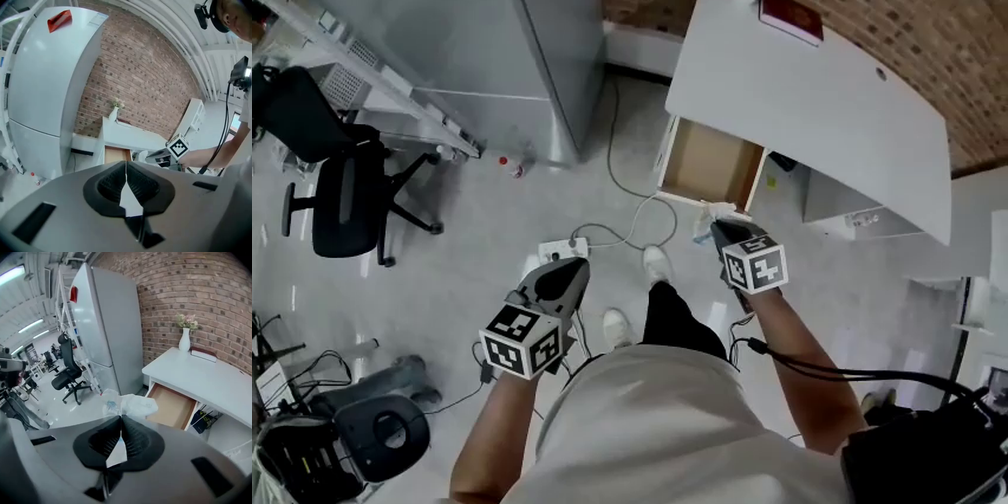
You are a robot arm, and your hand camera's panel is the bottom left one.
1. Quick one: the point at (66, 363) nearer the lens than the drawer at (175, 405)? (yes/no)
No
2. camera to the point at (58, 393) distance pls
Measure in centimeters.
153cm
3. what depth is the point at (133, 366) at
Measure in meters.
0.93m
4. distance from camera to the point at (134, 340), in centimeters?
80cm
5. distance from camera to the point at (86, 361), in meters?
1.03m
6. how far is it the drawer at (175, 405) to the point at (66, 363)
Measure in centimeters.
174cm
